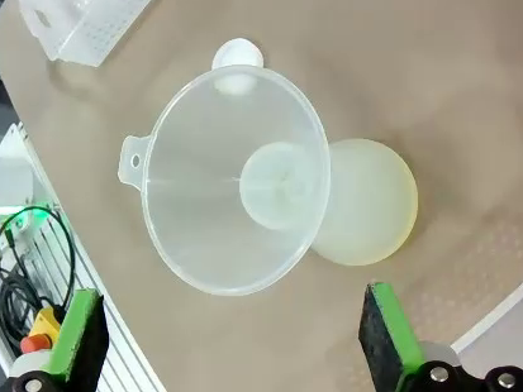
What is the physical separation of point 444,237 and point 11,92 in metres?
0.645

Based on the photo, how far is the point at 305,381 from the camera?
1.304 ft

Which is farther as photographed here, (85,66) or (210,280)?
(85,66)

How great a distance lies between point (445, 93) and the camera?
0.361m

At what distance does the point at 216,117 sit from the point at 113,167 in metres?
0.337

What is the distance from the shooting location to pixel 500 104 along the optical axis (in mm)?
339

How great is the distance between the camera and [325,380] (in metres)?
0.389

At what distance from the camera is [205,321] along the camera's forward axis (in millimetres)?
450

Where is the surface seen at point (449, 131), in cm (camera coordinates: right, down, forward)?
(15.7, -5.2, 35.8)

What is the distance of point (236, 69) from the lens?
0.195 metres

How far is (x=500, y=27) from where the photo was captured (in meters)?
0.339

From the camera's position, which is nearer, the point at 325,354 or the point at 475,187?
the point at 475,187

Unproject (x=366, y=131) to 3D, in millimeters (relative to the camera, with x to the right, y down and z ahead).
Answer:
(92, -56, 391)

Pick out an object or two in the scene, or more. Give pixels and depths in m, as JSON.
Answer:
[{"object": "funnel", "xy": [229, 195], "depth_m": 0.246}]

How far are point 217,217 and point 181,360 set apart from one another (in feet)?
0.923

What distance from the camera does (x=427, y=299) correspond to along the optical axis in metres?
0.357

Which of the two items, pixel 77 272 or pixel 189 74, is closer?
pixel 189 74

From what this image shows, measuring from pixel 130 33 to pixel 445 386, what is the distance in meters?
0.537
